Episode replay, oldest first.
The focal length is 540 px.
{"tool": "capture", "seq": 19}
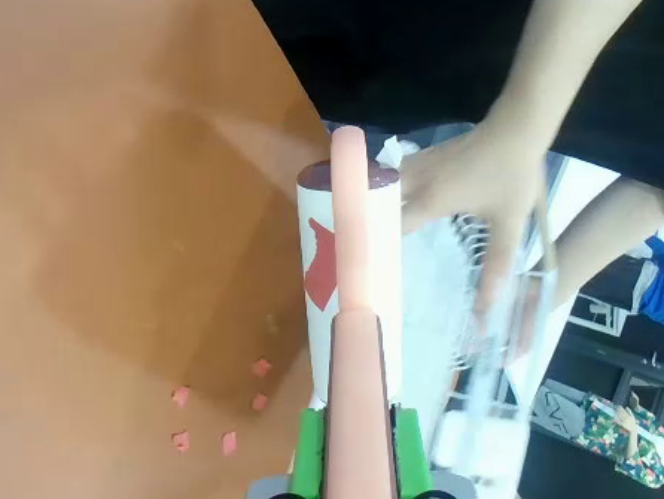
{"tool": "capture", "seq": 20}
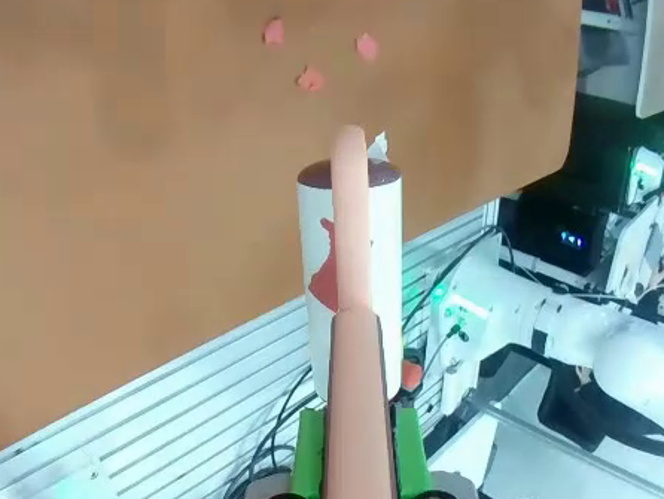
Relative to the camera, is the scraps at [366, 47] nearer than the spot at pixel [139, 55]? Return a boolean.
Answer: false
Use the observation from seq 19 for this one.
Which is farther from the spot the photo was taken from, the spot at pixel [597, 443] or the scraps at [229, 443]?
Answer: the spot at pixel [597, 443]
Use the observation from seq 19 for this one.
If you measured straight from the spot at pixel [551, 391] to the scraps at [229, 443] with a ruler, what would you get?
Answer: 2.817 metres
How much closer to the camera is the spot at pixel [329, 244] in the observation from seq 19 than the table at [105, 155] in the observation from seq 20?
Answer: 0.155 metres
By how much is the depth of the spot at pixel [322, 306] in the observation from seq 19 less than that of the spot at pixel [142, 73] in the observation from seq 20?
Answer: 0.141 metres
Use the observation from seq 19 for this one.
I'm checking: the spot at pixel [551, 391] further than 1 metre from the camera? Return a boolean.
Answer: true
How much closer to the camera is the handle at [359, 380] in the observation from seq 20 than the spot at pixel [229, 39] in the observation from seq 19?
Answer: 0.357 metres
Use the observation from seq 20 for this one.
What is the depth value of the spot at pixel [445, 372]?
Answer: 1.019 metres
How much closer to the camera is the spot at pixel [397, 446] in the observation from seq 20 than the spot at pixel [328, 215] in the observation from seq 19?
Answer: 0.058 metres
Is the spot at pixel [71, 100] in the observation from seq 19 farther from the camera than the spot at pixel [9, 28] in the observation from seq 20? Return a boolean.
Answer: true
